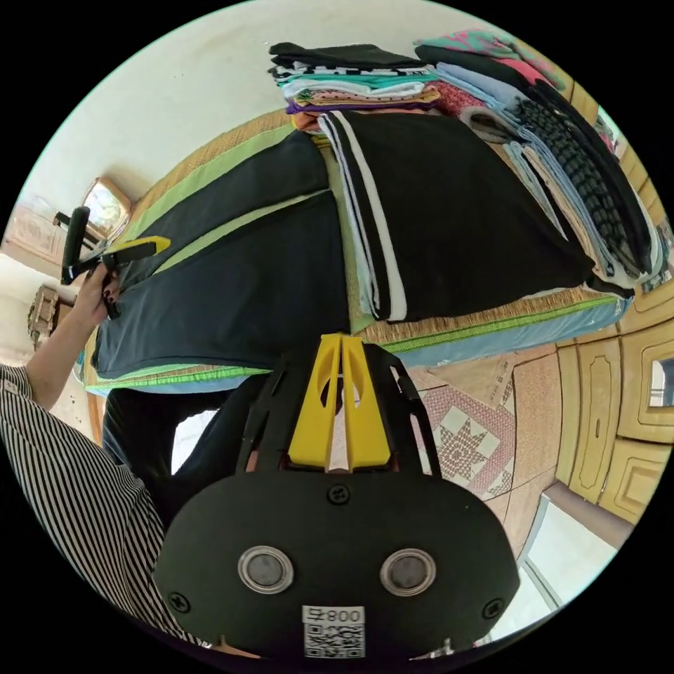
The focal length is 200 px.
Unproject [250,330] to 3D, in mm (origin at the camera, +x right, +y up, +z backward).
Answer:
(-107, 16, -217)

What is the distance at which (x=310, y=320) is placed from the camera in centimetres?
21.0

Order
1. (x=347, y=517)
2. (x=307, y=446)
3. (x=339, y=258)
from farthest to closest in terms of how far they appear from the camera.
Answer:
1. (x=339, y=258)
2. (x=307, y=446)
3. (x=347, y=517)

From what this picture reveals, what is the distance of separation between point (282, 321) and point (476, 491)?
1.025 m

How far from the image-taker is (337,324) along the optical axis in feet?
0.680

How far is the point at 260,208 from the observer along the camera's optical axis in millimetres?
242

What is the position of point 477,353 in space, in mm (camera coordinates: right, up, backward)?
(174, -12, -216)

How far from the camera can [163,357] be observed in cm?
23.0

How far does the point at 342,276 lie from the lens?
21.2cm

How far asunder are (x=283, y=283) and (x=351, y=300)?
0.268 feet

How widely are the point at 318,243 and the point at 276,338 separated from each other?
0.402ft

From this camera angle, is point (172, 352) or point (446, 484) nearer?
point (446, 484)

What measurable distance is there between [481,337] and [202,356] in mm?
340

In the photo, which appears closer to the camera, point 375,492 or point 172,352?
point 375,492

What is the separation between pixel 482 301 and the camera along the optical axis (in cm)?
16.9

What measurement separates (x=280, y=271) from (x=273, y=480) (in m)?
0.220

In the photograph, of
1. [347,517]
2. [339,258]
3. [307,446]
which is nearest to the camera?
[347,517]

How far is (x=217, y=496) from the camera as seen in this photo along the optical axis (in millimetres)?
40

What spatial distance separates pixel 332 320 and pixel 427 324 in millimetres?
100

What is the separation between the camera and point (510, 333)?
0.181m

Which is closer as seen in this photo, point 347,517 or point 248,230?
point 347,517

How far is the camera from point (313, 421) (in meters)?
0.070

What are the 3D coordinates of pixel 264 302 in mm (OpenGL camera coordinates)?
(-90, 48, -218)
